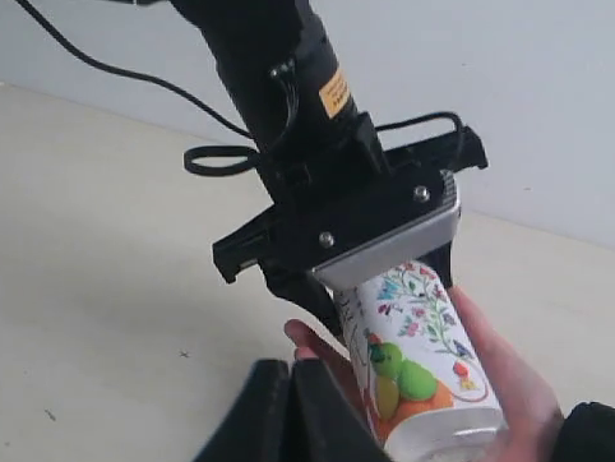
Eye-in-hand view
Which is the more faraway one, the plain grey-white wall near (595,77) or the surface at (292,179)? the plain grey-white wall near (595,77)
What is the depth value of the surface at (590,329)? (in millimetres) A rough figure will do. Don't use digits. five hundred sixty-three millimetres
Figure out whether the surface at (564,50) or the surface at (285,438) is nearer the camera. the surface at (285,438)
